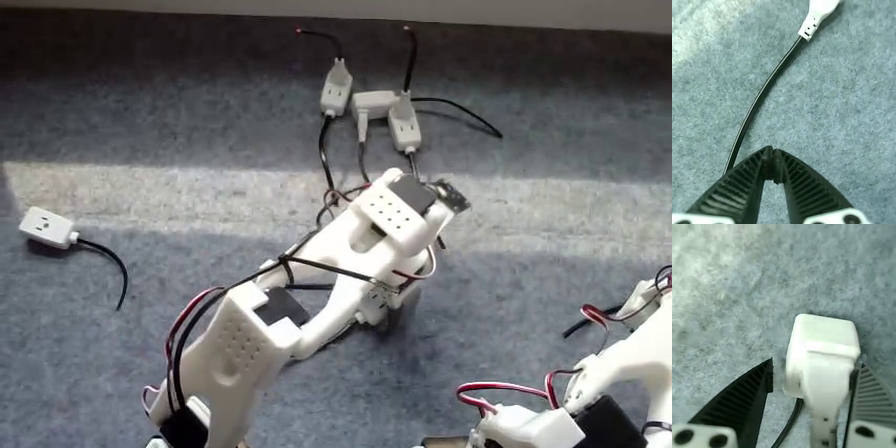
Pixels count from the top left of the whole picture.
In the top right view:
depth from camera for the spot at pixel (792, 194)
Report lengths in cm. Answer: 9.2
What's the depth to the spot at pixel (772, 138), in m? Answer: 0.168
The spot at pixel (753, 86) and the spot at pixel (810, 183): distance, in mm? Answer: 91
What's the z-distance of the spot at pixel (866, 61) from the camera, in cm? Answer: 16.1
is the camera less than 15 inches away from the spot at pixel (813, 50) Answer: Yes.
